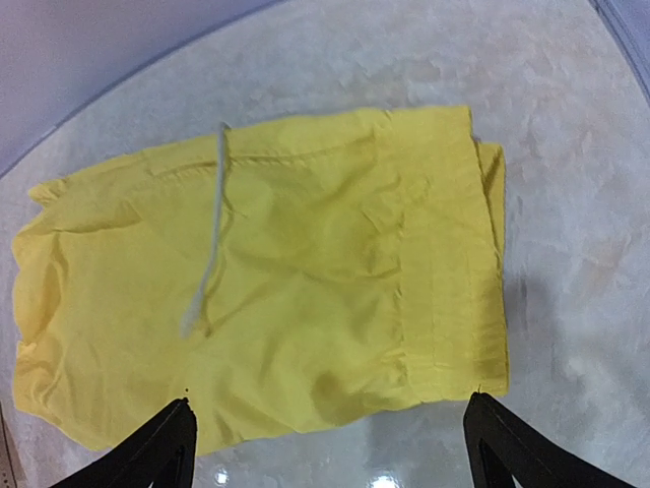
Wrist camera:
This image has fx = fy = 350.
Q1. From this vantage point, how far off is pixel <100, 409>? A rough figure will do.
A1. 25 cm.

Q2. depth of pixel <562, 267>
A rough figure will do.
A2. 19 cm.

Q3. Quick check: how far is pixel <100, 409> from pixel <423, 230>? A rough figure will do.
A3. 31 cm.

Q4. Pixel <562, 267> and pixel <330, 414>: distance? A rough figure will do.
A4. 17 cm.

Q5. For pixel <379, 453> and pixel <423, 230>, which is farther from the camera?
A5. Pixel <379, 453>.

